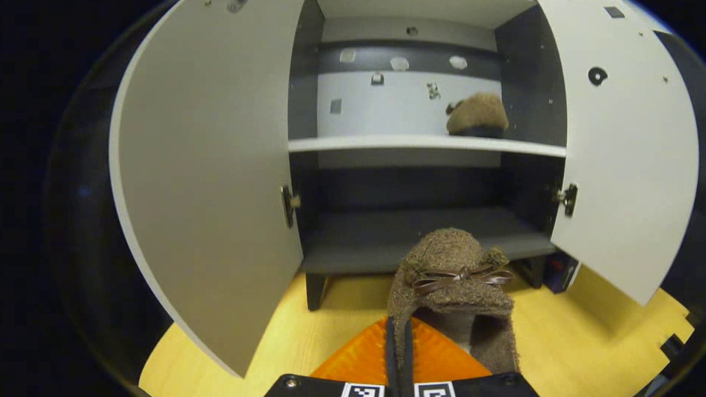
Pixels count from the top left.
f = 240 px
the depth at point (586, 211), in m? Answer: approximately 0.234 meters
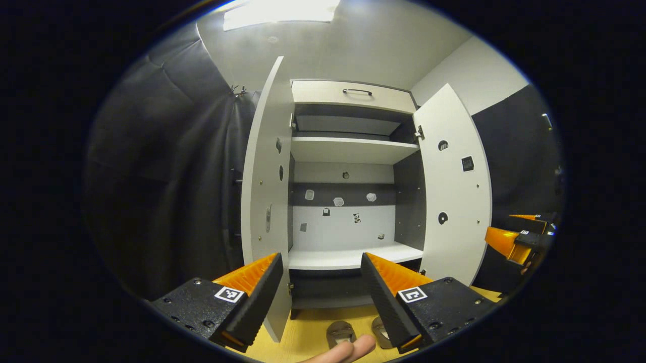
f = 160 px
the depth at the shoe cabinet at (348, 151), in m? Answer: approximately 0.609 meters
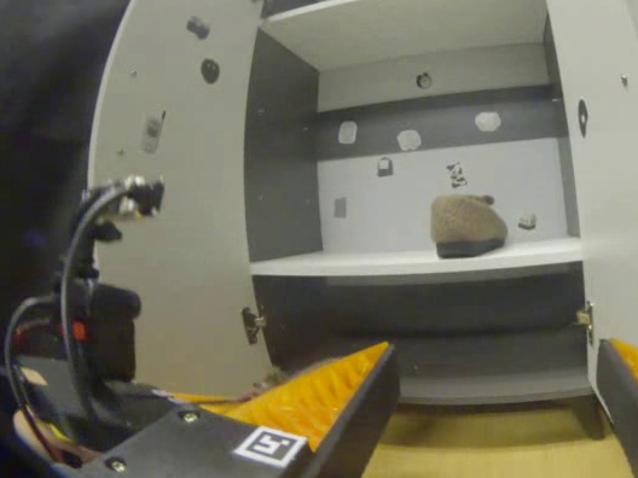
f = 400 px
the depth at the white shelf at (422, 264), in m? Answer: approximately 0.476 meters
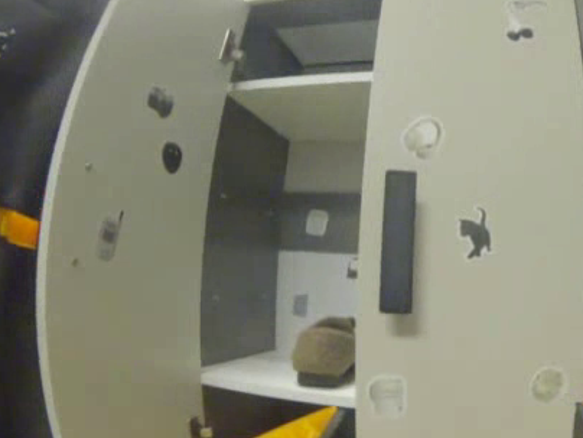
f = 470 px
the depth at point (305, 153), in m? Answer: approximately 0.906 meters
